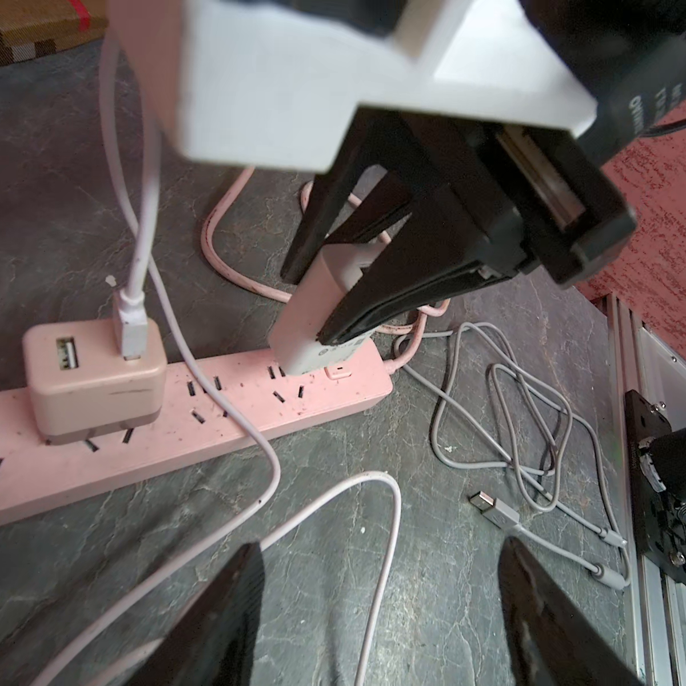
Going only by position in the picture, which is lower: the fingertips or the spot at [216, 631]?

the spot at [216, 631]

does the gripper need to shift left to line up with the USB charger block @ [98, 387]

yes

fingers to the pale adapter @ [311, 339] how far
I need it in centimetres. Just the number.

8.9

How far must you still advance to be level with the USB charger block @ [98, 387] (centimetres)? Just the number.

4.9

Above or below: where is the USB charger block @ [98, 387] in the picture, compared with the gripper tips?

above

